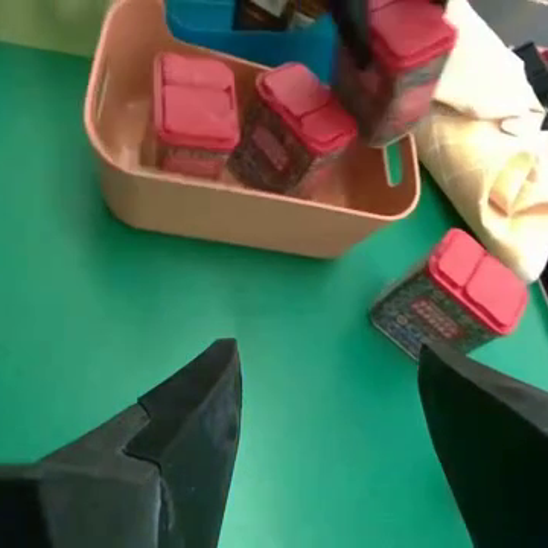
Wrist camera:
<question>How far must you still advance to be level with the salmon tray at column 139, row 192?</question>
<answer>It's 0.176 m.</answer>
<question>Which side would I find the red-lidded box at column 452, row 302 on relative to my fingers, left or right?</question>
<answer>For the red-lidded box, it's right.</answer>
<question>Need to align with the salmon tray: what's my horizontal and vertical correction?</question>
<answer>0.096 m to the left and 0.004 m up to line up with the salmon tray.</answer>
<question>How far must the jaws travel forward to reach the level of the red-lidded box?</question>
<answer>About 0.179 m.</answer>
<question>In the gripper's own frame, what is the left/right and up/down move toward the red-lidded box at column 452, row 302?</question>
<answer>In the tool frame, pointing the fingers straight at the red-lidded box at column 452, row 302 calls for a shift of 0.087 m to the right and 0.063 m down.</answer>
